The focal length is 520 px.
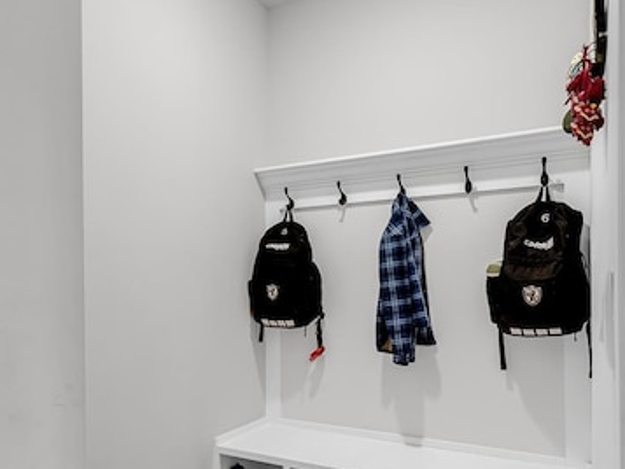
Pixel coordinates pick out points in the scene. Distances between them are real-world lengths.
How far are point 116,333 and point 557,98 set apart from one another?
205 cm

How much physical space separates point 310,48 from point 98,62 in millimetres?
1312

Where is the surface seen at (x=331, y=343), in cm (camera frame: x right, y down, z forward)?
(9, 57, 260)

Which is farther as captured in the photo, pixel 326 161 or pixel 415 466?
pixel 326 161

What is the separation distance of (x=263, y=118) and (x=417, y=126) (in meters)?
0.85

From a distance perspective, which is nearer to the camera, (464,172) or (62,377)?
(62,377)

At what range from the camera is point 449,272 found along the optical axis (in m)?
2.41

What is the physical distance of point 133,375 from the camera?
1879 mm

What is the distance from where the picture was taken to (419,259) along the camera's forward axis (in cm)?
241

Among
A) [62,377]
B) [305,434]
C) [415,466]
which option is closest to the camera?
[62,377]

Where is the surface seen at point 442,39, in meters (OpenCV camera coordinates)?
(0.60, -0.90, 2.59)

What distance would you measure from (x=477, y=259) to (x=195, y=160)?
4.40ft

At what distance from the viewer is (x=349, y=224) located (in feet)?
8.65

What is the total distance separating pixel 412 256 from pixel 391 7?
1256mm

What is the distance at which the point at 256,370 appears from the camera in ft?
8.67

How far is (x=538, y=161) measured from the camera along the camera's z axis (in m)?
2.26

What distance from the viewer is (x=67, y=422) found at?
3.17 ft

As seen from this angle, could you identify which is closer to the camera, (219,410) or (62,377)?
(62,377)

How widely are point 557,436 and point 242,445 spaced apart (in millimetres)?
1348

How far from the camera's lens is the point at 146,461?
6.19 ft

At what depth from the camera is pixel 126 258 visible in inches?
75.7

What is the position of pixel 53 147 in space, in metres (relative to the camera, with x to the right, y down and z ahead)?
(-0.51, -0.17, 1.00)

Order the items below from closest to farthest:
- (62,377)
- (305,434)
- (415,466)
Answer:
1. (62,377)
2. (415,466)
3. (305,434)
